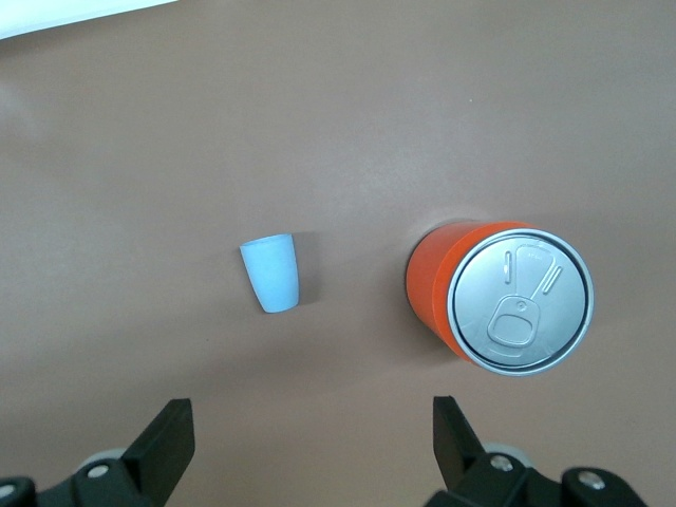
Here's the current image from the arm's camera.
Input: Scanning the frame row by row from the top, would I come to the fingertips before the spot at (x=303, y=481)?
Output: Yes.
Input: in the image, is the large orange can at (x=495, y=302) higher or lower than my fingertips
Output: Higher.
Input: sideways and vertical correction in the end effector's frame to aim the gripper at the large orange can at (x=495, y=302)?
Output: 18.5 cm to the right and 2.6 cm down.
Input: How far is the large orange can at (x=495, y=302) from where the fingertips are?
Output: About 33.9 cm.
